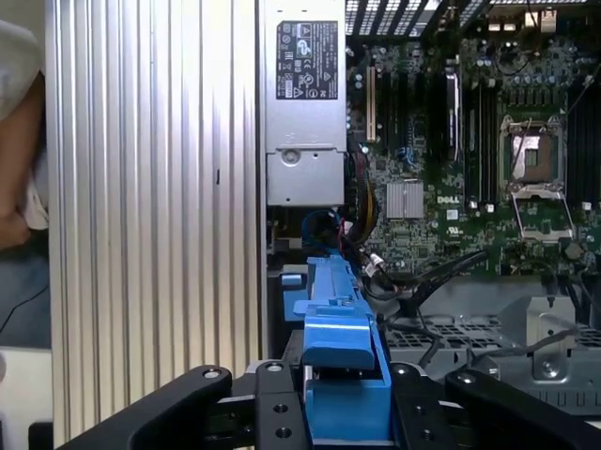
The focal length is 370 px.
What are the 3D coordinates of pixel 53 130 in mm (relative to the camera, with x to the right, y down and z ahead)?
(-314, -124, 465)

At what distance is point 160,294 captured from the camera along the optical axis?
47.1 cm

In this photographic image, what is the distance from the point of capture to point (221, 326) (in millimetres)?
473

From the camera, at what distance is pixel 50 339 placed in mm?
684

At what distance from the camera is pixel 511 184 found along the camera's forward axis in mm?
439

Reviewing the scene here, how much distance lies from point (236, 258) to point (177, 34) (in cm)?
29.2

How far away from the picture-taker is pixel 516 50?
0.429m

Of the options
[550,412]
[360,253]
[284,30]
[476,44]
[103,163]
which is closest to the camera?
[550,412]

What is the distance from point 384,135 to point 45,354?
0.669m

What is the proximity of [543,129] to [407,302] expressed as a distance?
1.052 ft

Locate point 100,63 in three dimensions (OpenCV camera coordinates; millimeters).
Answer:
(-252, -209, 463)

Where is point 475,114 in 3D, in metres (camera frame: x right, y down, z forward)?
(0.203, -0.133, 0.429)

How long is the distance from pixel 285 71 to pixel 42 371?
2.204ft

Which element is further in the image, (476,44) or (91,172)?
(91,172)

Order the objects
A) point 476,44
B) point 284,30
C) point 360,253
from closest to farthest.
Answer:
point 284,30, point 360,253, point 476,44

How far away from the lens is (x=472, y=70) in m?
0.431

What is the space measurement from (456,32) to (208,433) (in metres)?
0.458

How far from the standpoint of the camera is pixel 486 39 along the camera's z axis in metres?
0.426

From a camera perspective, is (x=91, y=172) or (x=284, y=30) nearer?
(x=284, y=30)

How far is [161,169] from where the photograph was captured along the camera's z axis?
467mm

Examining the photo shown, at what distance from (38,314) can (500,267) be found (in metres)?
0.776

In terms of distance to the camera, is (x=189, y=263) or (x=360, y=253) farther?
(x=189, y=263)

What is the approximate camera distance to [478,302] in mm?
463
